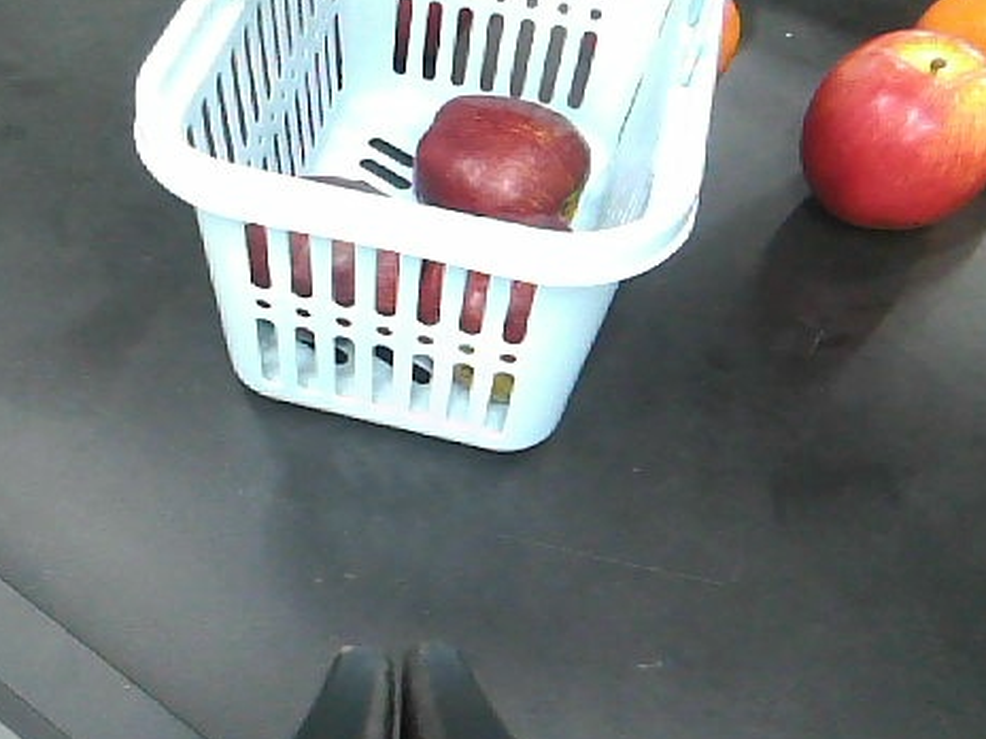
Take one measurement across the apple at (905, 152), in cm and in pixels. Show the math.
Real size ≈ 9.7 cm
Opposite edges: (905, 30), (905, 228)
Size in pixels = 228 − 30 = 198 px
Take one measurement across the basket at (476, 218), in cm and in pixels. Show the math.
Real size ≈ 17.2 cm
Opposite edges: (198, 218), (693, 218)
Size in pixels = 693 − 198 = 495 px
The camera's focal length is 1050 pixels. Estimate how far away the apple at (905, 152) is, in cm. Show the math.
Distance = focal length × real size / size in pixels = 1050 × 9.7 / 198 = 51.4 cm
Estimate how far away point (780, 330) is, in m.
0.526
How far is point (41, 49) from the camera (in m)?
0.625
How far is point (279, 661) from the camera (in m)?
0.409
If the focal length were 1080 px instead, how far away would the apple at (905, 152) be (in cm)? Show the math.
Distance = focal length × real size / size in pixels = 1080 × 9.7 / 198 = 52.9 cm
